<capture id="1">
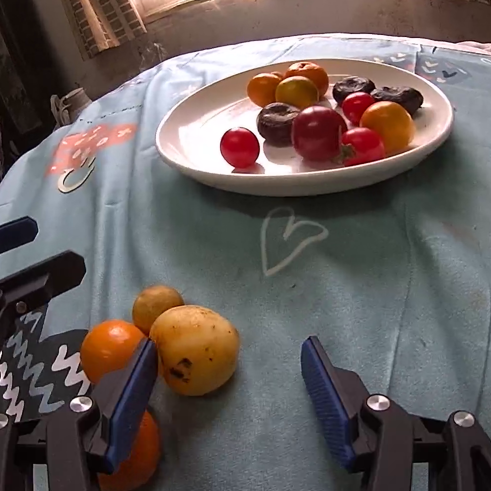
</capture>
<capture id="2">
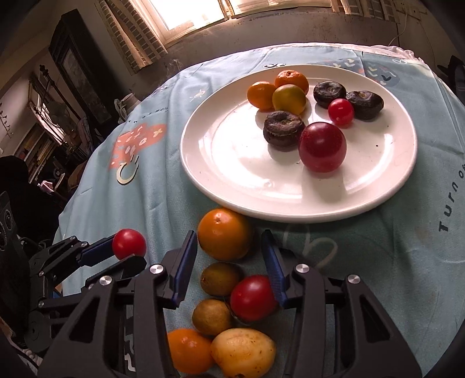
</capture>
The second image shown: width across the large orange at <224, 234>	3.7 centimetres
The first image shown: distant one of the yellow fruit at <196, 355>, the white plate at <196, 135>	The white plate
